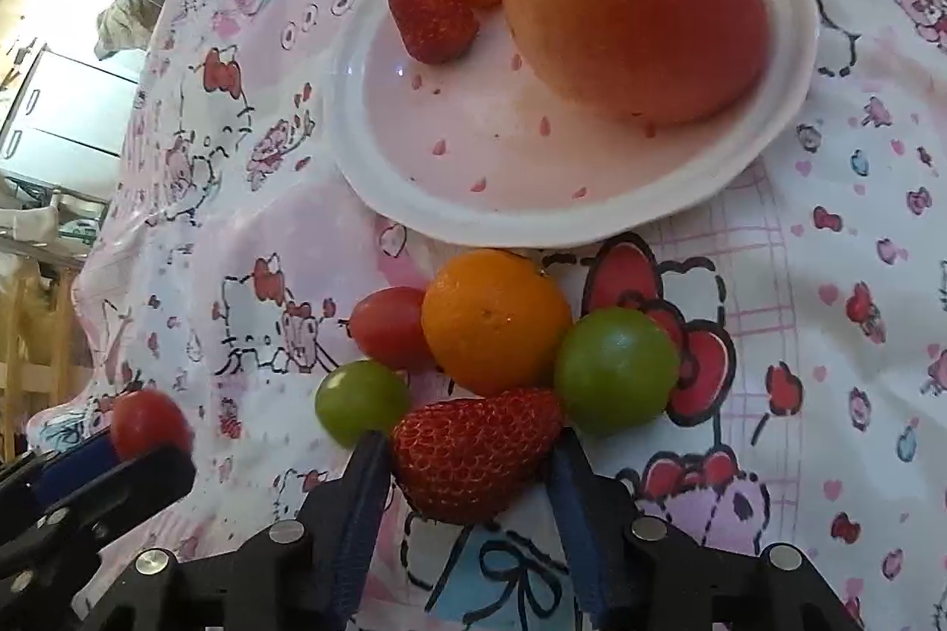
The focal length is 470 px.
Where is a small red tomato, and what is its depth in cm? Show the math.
Location: (390, 328)
Endpoints: (383, 289), (396, 370)
Span in pixels = sqrt((396 - 383)^2 + (370 - 289)^2) = 82 px
Actual span ≈ 2.8 cm
Depth = focal length * actual span / span in pixels = 470 * 2.8 / 82 = 16.0 cm
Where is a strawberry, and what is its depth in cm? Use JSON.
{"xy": [473, 461], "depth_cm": 10.9}
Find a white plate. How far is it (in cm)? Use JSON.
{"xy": [363, 176], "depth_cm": 16.7}
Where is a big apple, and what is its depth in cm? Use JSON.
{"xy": [631, 1], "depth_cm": 8.8}
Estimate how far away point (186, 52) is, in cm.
27.5
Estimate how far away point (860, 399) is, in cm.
8.7
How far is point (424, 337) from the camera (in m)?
0.147
